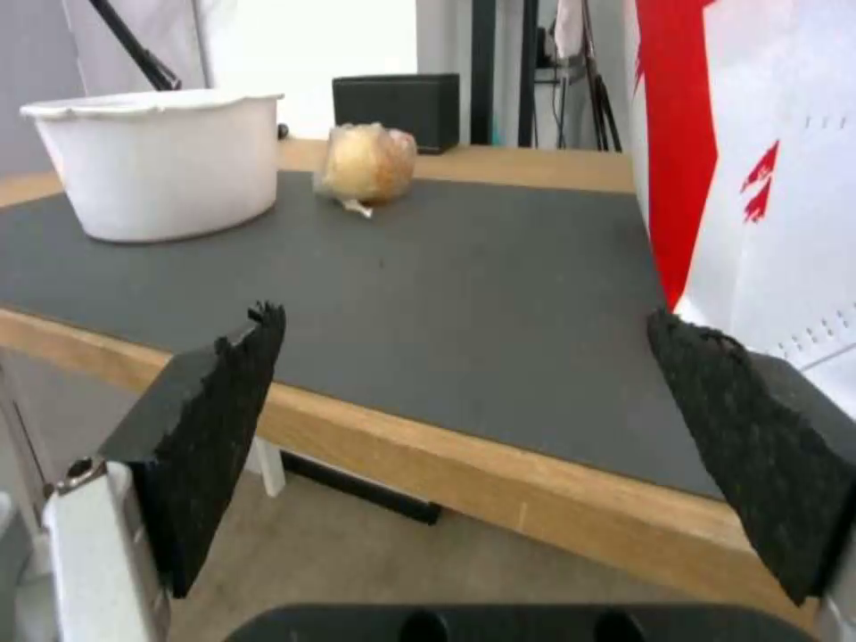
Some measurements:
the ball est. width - 97 mm
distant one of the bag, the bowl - the bowl
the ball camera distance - 467 mm
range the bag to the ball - 364 mm
